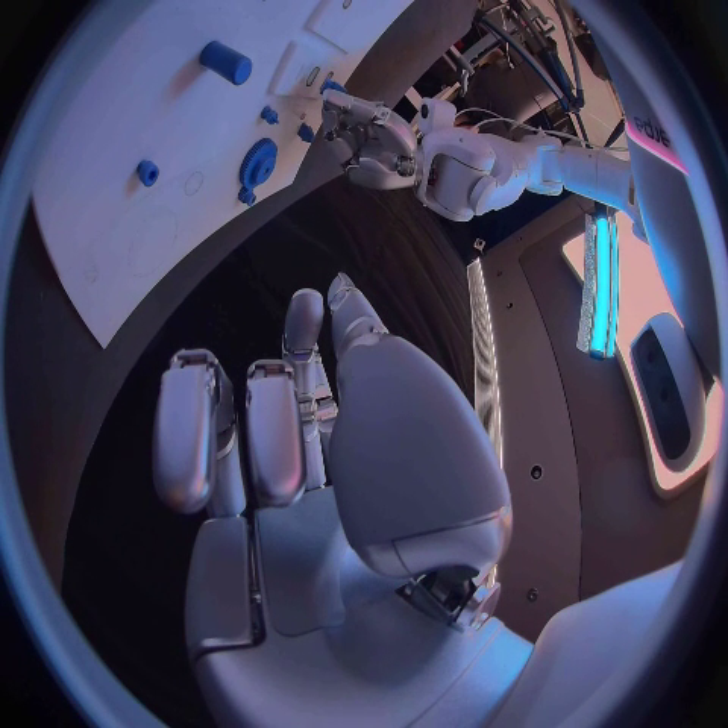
In terms of distance to the camera, between the spot at pixel <483, 281> and the spot at pixel <489, 379> the larger belongs to the spot at pixel <483, 281>.
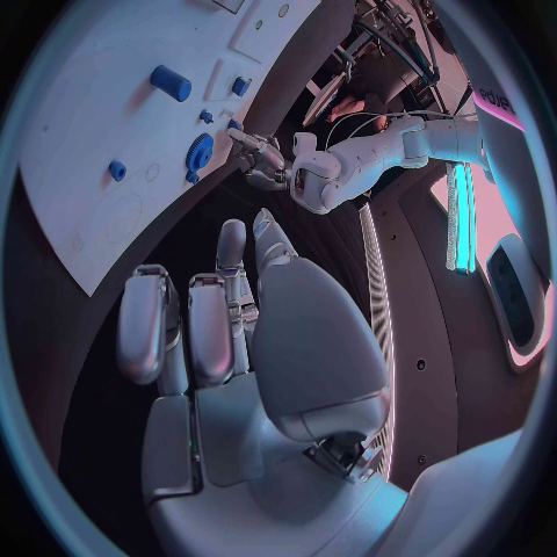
In terms of distance to the camera, between the spot at pixel <395, 412> and the spot at pixel <260, 127> the larger belongs to the spot at pixel <395, 412>.
